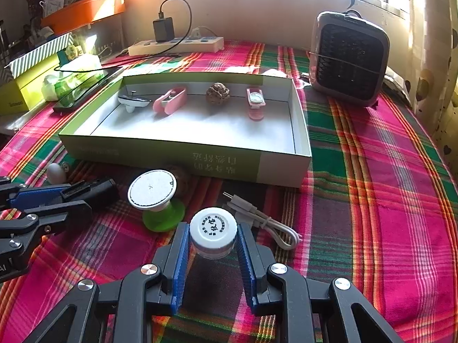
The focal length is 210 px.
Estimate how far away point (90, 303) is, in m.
0.055
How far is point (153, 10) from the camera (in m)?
0.494
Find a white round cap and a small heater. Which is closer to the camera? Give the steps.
White round cap: pixel (213, 227), depth ≈ 11.5 cm
Small heater: pixel (349, 53), depth ≈ 20.7 cm
Comparison: 11.5 < 20.7
Closer to the camera: white round cap
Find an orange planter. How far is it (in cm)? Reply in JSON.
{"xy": [75, 16], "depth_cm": 36.2}
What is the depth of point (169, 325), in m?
0.101
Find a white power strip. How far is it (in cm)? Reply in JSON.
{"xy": [203, 44], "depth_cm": 42.0}
